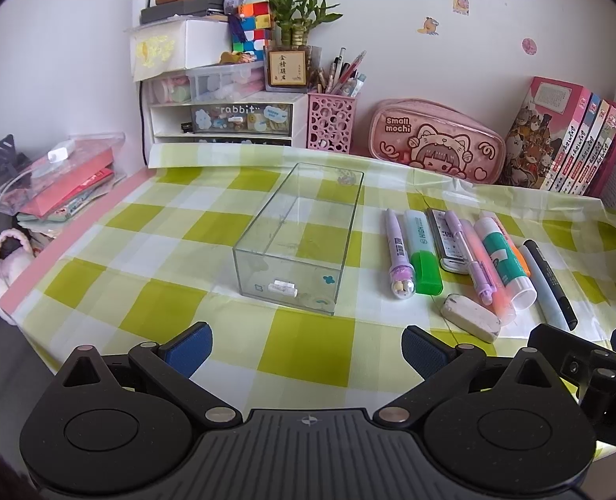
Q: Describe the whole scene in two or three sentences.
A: A desk with a yellow-and-white checked cover holds a clear open box, with a group of pens, markers and other small stationery items to its right. At the back are a small white shelf unit, a pink pen holder, a pink pouch with a cartoon animal on it and a row of books. A black gripper with blue pads reaches in from the bottom of the view.
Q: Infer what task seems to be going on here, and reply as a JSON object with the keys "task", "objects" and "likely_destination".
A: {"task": "putting stationery away in a box", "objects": ["pens", "markers", "other small stationery items"], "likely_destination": "clear open box"}
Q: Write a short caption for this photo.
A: Robot gripper facing a desk of stationery
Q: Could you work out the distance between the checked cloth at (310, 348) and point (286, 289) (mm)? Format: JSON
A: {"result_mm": 43}
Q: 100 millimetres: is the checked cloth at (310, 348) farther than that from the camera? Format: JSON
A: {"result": true}
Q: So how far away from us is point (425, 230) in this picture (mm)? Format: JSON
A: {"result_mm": 279}
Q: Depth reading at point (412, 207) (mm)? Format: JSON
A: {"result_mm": 341}
